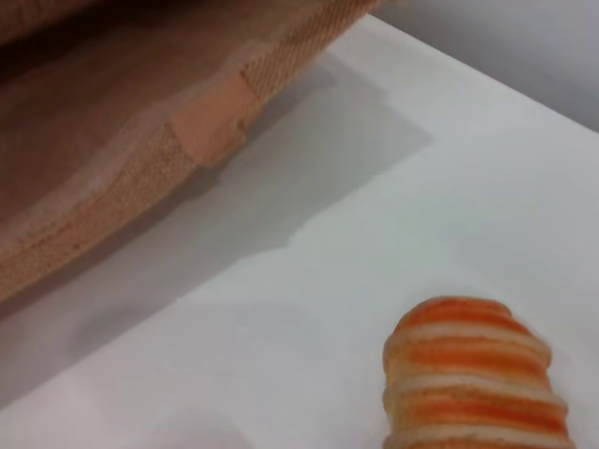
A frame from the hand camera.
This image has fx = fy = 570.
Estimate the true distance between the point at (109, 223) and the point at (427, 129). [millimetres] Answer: 177 mm
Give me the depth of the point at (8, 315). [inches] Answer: 10.1 in
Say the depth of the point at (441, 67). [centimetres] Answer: 34.5 cm
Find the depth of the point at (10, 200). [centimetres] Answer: 28.1 cm
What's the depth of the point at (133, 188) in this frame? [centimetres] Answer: 22.8 cm
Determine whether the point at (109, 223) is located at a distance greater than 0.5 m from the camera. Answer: no
